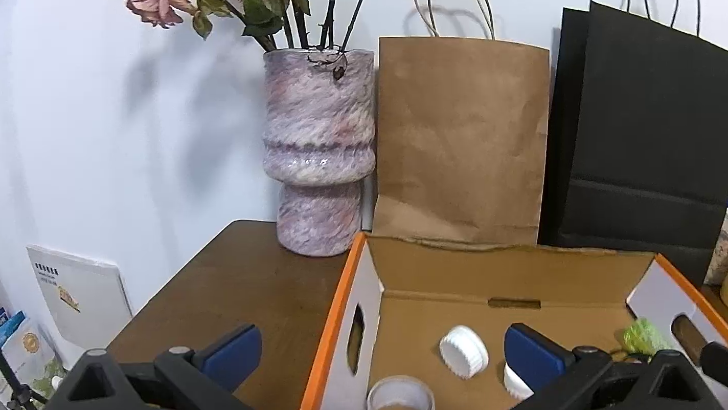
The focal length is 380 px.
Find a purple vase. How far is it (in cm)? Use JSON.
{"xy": [319, 134], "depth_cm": 37.8}
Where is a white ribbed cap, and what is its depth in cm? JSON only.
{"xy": [463, 351], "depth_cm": 27.2}
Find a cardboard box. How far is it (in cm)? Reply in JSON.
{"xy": [401, 294], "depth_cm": 38.3}
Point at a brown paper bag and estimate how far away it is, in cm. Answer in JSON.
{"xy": [461, 107], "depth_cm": 41.2}
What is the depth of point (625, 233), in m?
0.388
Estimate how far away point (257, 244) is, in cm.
47.9
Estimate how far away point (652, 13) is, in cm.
36.6
